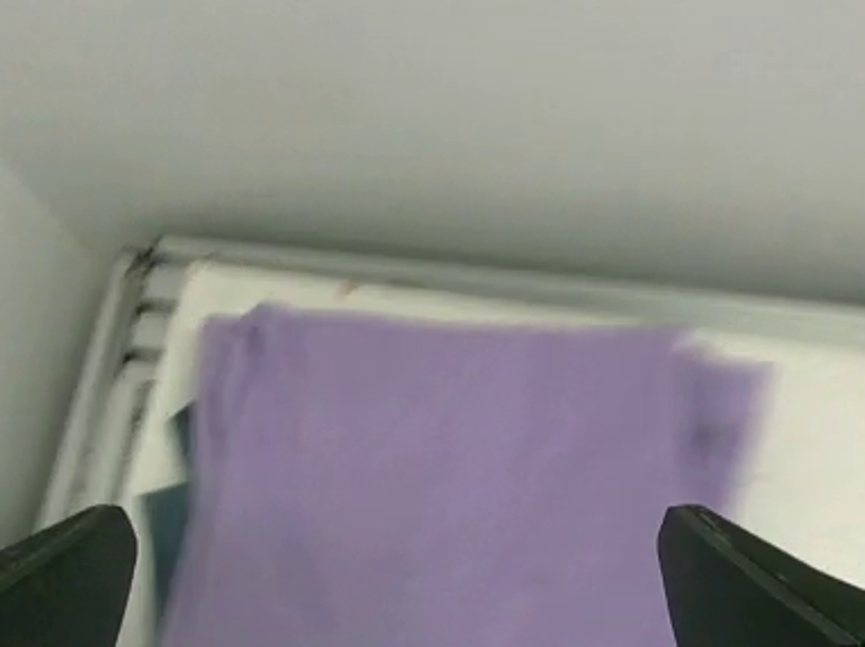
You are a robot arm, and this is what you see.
Query: How much approach distance remains between the fingertips and the folded lavender t-shirt @ (x=446, y=598)? Report lengths in cm.
Result: 9.8cm
Query: Should the end effector go left or right so it's aligned with the folded lavender t-shirt @ (x=446, y=598)?
Result: right
